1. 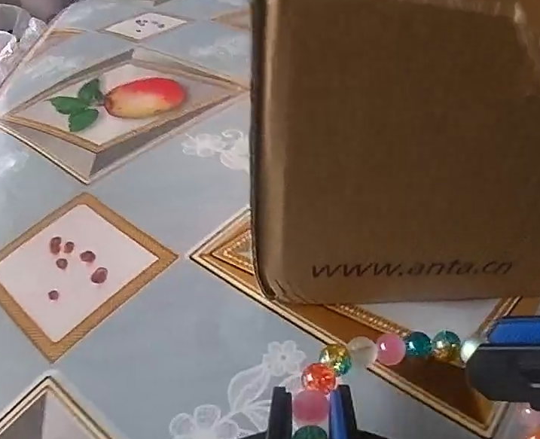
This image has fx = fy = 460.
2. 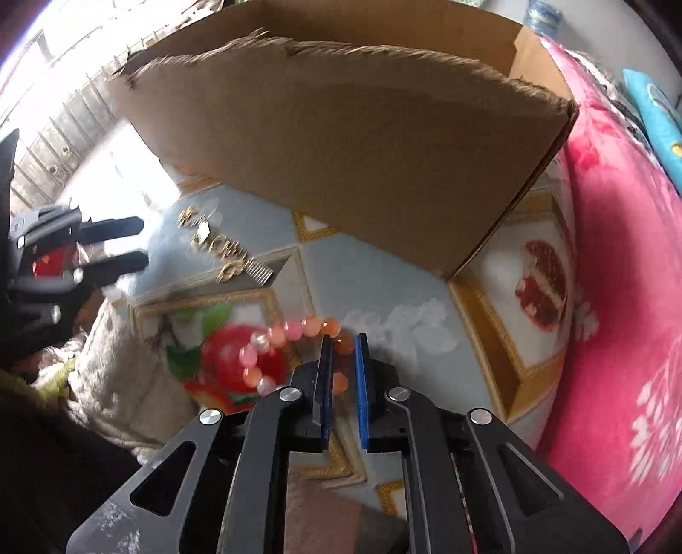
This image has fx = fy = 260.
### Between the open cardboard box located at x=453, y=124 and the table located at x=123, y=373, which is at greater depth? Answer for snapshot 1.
Looks like the table.

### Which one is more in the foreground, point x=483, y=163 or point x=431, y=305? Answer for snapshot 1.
That would be point x=483, y=163.

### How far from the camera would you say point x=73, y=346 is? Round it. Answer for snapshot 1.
I'd say 6 in.

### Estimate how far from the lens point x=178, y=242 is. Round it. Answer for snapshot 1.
Point x=178, y=242 sits about 8 in away.

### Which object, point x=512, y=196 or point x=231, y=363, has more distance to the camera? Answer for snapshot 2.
Point x=231, y=363, it's more distant.

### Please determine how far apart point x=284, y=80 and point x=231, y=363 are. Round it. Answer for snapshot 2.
Estimated: 5 in.

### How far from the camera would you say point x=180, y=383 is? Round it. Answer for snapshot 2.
I'd say 5 in.

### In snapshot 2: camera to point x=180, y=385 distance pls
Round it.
Approximately 5 in.

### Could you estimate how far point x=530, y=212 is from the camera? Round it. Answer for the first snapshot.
I'd say 6 in.

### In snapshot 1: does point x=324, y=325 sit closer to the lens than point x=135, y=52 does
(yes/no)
Yes

